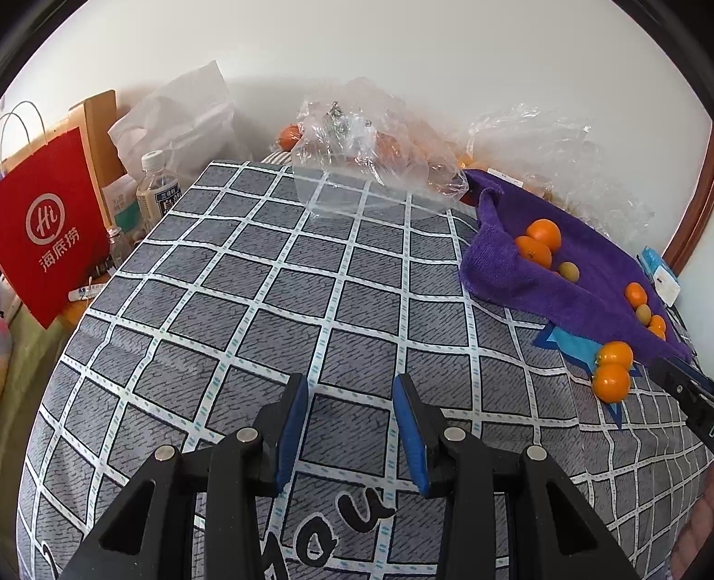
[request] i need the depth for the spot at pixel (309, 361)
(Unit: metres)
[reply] 0.133 m.
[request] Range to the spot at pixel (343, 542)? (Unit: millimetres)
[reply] 74 mm.
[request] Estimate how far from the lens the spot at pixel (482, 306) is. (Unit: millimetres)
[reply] 182 mm.
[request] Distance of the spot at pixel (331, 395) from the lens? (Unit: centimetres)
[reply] 12.2 cm.
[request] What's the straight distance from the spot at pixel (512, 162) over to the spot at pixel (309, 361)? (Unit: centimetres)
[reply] 42.7 cm.
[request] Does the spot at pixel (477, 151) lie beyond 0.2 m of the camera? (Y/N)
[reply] Y.
